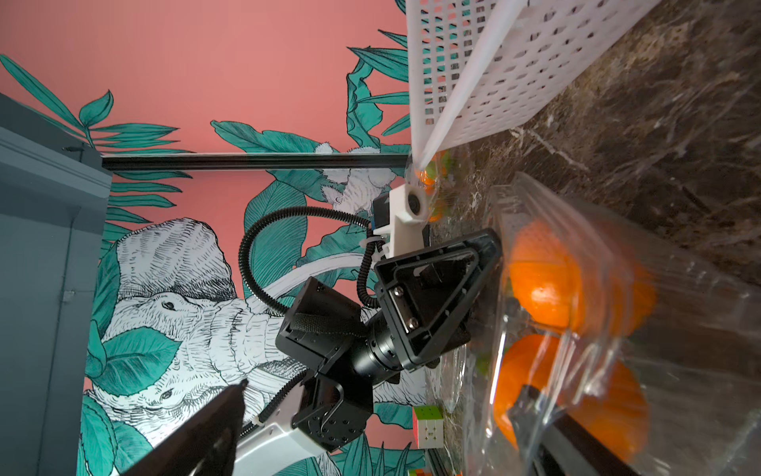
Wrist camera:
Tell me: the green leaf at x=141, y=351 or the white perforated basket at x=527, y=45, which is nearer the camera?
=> the white perforated basket
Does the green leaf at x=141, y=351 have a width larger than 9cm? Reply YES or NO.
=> YES
